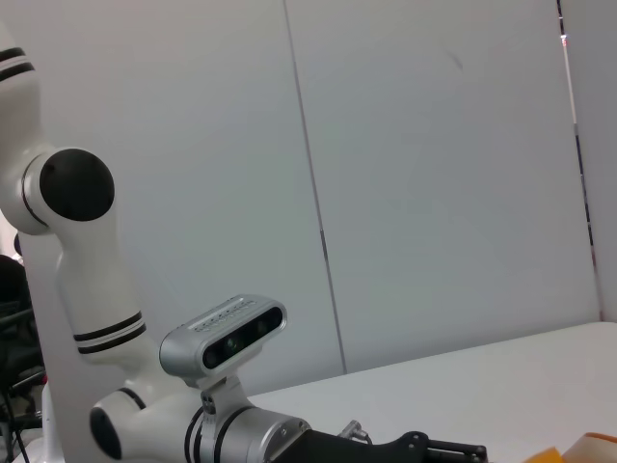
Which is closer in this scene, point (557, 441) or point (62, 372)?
point (557, 441)

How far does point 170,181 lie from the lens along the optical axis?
863 mm

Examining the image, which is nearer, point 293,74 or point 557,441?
point 557,441

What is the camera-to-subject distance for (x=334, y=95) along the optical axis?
34.90 inches

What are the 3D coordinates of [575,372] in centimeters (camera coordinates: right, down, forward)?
(33.7, 18.1, 76.4)

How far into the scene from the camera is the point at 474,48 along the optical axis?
90.9cm

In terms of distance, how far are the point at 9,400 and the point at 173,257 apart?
2.358 metres

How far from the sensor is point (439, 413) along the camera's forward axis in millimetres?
712

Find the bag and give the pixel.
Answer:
(590, 448)

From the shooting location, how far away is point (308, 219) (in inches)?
35.16

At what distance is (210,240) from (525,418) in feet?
1.607

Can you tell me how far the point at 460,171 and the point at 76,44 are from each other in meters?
0.595

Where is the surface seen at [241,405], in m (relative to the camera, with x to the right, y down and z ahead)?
(-0.056, 0.132, 0.447)

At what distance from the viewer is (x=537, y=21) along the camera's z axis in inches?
36.10

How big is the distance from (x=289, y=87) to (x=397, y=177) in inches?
8.44

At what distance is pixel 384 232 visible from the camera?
91.1cm

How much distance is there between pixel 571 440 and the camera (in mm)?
600
